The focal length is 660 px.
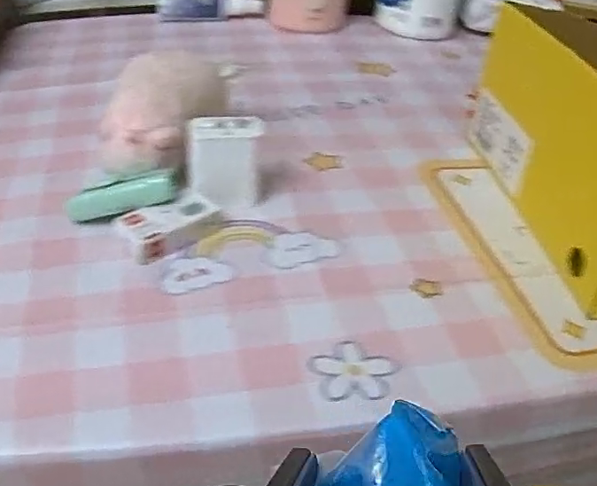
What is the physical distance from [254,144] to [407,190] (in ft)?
0.38

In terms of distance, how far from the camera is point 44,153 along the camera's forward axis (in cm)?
45.6

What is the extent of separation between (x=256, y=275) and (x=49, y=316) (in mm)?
114

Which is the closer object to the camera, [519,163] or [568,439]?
[568,439]

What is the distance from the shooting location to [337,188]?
43.8cm

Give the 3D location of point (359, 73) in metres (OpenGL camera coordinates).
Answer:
(0.055, 0.162, -0.616)

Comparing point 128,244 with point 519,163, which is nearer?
point 128,244

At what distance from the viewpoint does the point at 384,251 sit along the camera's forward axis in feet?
1.26

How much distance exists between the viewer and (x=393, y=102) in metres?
0.56

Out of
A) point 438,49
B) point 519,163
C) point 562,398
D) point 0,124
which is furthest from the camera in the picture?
point 438,49

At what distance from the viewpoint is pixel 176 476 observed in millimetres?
272

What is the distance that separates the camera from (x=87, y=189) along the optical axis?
0.38 m

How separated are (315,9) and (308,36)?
32mm

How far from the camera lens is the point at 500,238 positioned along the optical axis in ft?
1.33

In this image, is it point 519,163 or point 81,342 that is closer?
point 81,342

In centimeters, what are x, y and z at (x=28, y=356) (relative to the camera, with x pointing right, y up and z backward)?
(-13.1, -5.2, -29.8)

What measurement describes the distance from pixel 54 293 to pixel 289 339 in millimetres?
128

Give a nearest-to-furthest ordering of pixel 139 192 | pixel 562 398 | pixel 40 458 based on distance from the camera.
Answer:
pixel 40 458 < pixel 562 398 < pixel 139 192

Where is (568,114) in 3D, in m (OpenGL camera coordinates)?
(0.157, 0.079, -0.365)

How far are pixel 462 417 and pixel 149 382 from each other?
0.14 metres

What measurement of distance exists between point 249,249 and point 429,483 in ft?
0.87

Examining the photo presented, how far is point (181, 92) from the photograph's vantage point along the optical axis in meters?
0.40

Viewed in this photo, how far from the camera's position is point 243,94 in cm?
55.5
